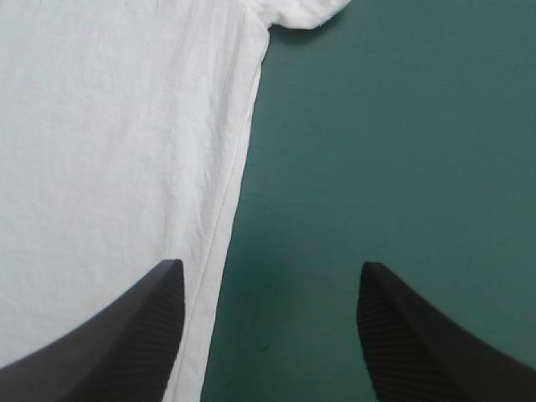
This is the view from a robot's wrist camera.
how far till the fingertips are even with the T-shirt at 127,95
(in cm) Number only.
19.5
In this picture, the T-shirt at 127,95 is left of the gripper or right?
left
